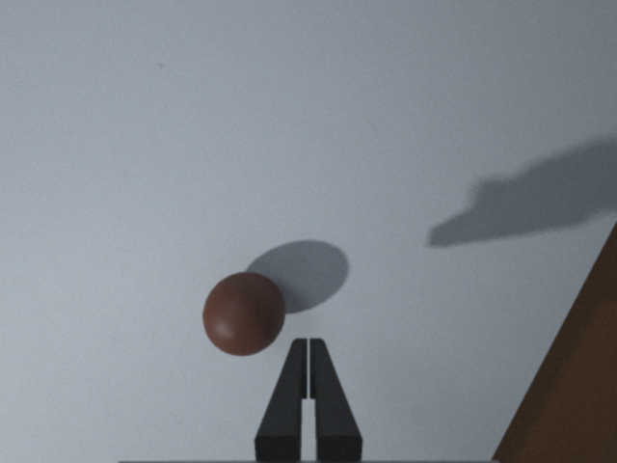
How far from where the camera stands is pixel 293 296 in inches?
9.09

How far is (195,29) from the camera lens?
0.182m

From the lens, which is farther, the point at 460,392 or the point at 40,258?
the point at 460,392

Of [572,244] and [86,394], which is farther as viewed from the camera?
[86,394]

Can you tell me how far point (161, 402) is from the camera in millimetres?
260

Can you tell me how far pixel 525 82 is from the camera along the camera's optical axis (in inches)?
7.42

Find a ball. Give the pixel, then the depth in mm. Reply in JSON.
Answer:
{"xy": [244, 313], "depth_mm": 173}

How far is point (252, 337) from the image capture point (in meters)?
0.174

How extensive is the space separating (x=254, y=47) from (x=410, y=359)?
281 mm

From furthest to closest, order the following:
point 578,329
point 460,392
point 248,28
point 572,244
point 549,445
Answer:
point 549,445
point 578,329
point 460,392
point 572,244
point 248,28

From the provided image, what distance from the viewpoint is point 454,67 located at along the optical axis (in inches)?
7.34

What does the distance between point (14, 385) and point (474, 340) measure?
43.1 cm

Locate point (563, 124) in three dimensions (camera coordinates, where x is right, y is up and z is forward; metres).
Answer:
(0.185, 0.077, 0.195)

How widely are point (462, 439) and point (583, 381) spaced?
122.2 centimetres

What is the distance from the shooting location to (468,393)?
0.254m

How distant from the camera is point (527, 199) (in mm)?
209

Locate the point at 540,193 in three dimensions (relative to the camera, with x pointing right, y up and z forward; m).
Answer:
(0.179, 0.029, 0.207)

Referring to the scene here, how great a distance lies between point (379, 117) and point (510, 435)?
1.486 metres
